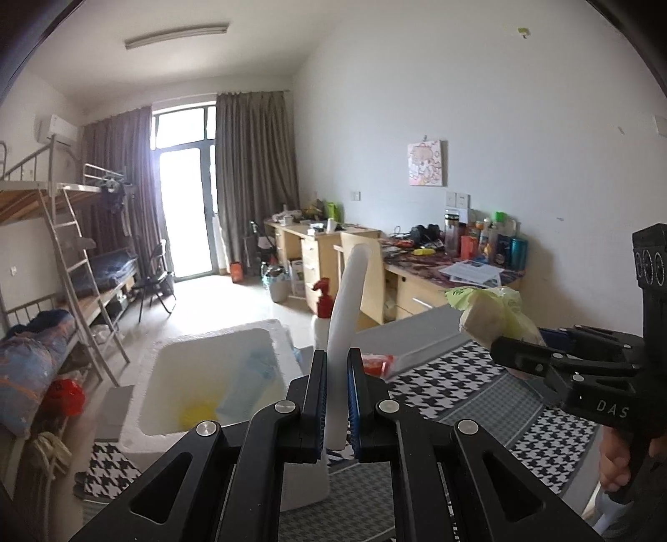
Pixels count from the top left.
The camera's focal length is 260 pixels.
Query: How far does the surface at [500, 189] lie from the point of view of this shot? Round it.
Result: 3 ft
Query: I need the actual distance from the surface at [183, 297] to the surface at [394, 156], not the on-screen one.
(A) 6 ft
(B) 21 ft
(C) 9 ft
(D) 14 ft
Result: (C)
Query: Tell me the distance between the camera and the surface at [347, 181].
(A) 5 ft
(B) 3 ft
(C) 8 ft
Result: (C)
Query: From the camera, how far is the surface at [305, 173]?
(A) 3 ft
(B) 10 ft
(C) 6 ft
(D) 19 ft
Result: (B)
Query: The surface at [183, 297] and the surface at [493, 139]: which is further from the camera?
(A) the surface at [493, 139]
(B) the surface at [183, 297]
Result: (B)
Query: how far away is the surface at [394, 156] from the camera in this shot
(A) 5 ft
(B) 3 ft
(C) 2 ft
(D) 4 ft
Result: (A)
